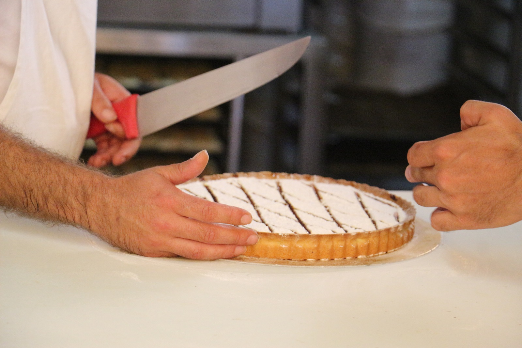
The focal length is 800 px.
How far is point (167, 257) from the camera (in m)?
0.857
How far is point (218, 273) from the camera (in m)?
0.825
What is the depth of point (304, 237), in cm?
85.1
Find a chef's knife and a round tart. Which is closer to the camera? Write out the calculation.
Chef's knife: pixel (200, 92), depth ≈ 105.6 cm
Round tart: pixel (311, 213), depth ≈ 92.9 cm
Compare the depths: 92.9 < 105.6
Closer: round tart
